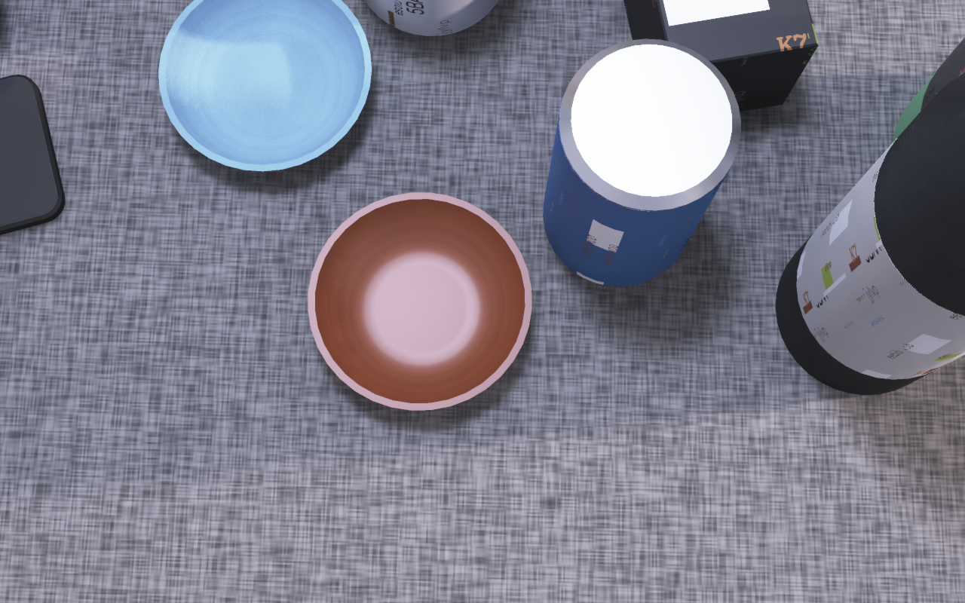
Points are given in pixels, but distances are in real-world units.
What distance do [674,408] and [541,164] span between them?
0.12 m

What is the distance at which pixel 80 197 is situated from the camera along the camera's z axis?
60.6 centimetres

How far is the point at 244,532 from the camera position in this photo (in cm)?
57.3

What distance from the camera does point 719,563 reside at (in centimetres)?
57.2

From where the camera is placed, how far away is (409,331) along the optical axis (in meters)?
0.59

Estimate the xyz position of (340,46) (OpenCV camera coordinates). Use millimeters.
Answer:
(-64, -115, 614)

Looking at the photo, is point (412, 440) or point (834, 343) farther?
point (412, 440)

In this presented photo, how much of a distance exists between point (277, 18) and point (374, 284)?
13.3cm

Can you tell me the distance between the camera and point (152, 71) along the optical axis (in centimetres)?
62.1

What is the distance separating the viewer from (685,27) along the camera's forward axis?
0.56 meters

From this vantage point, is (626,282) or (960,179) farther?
(626,282)

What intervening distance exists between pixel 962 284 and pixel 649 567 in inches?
8.16

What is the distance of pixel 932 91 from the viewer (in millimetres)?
565

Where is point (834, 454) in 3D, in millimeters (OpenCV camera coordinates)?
(151, 66, 583)

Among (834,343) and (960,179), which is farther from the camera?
(834,343)

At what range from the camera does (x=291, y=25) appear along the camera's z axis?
62.1 cm

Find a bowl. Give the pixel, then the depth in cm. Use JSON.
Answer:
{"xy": [264, 79], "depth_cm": 61.6}

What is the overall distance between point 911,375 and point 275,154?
286 mm
